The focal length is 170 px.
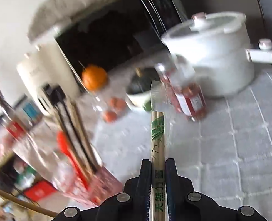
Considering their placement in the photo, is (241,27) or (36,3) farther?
(36,3)

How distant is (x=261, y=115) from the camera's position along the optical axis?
0.947 feet

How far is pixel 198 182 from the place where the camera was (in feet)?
0.867

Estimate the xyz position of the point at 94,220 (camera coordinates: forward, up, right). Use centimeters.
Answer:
(6.6, -5.0, -2.1)

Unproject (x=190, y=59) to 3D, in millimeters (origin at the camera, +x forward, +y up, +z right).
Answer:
(361, 118, 120)

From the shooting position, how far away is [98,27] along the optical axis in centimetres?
54.7

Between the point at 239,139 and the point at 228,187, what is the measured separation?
10.2 cm

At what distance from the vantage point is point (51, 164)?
77.6 centimetres

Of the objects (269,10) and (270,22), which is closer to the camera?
(269,10)

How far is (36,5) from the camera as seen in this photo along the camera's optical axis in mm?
693

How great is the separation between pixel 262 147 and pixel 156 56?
1.732ft

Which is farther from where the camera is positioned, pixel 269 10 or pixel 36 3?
pixel 36 3

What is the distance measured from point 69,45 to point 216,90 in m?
0.501

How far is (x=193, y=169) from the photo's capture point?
0.952 ft

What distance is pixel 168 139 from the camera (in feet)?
1.265

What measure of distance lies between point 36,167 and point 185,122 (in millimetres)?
794

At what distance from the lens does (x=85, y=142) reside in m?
0.238
